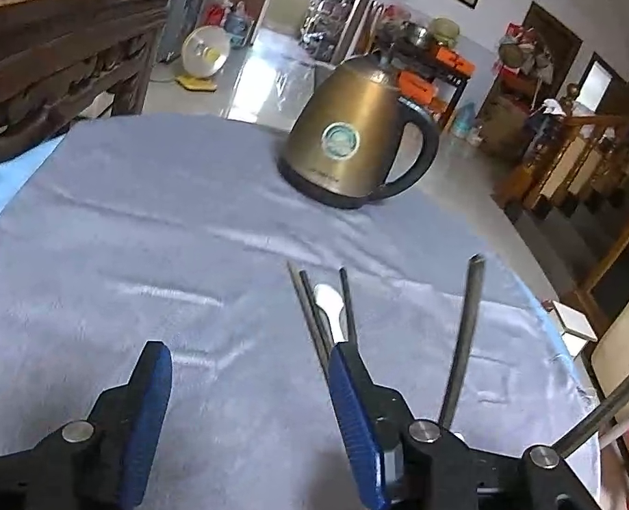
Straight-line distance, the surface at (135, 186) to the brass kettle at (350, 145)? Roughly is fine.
12 inches
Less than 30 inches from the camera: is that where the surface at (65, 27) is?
yep
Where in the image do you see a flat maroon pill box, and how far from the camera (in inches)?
not in the image
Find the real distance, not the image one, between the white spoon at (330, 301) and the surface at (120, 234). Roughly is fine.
9 inches
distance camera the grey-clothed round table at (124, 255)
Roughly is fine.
15 inches
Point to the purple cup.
no purple cup visible
